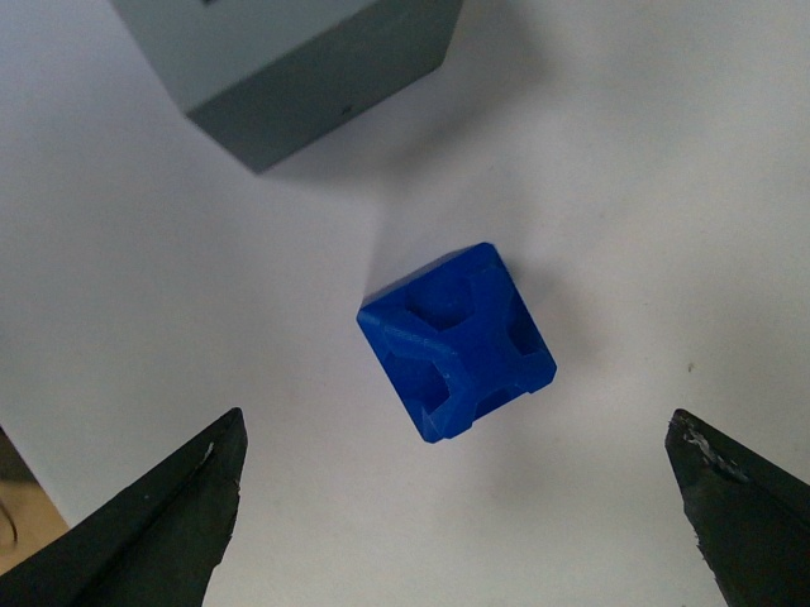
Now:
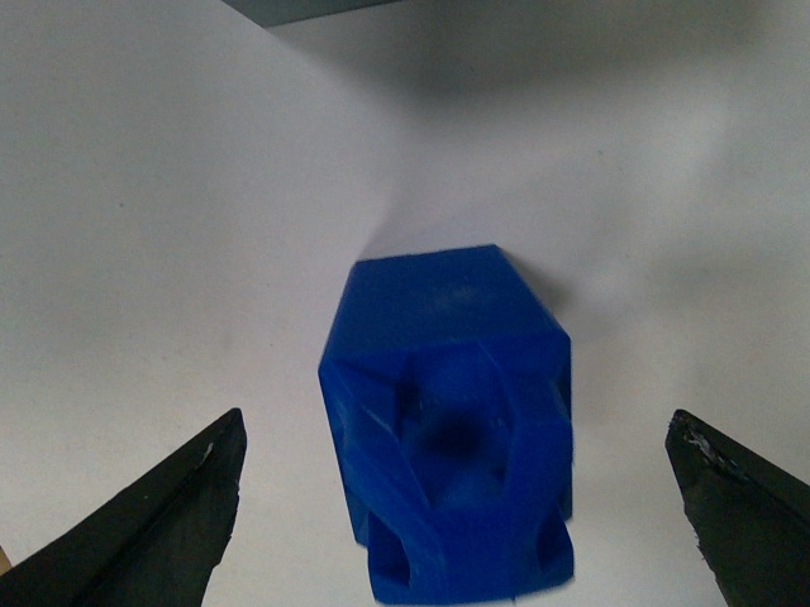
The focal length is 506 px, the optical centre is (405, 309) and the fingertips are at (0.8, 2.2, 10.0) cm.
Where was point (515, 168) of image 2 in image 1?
[443, 197]
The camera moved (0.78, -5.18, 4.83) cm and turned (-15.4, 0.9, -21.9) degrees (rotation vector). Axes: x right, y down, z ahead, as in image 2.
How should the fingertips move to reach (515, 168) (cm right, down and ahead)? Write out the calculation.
Same point in image 1: (443, 197)
Lens distortion: small
With the camera's turn undone = (443, 197) rotated by (15.4, -0.9, 21.9) degrees = (509, 69)
Parallax in y = 69 − 168 = -99 px
Pixels from centre = 69 − 309 = -240 px
Depth = (focal length × move down − pixels from centre × move ahead) ÷ parallax = (506 × (-5.18) − (-240) × 4.83) ÷ (-99) = (-2621.08 − (-1159.2)) ÷ (-99) = -1461.88 ÷ (-99) = 14.8 cm
Right of the camera = (x − centre x) × depth ÷ focal length = (515 − 405) × 14.8 ÷ 506 = 3.2 cm
Down from the camera = (y − centre y) × depth ÷ focal length = (168 − 309) × 14.8 ÷ 506 = -4.1 cm
Offset = (right, down, depth) − fingertips = (3.2, -4.1, 14.8) − (0.8, 2.2, 10.0) = (2.4, -6.3, 4.8) cm
Between the fingers? no
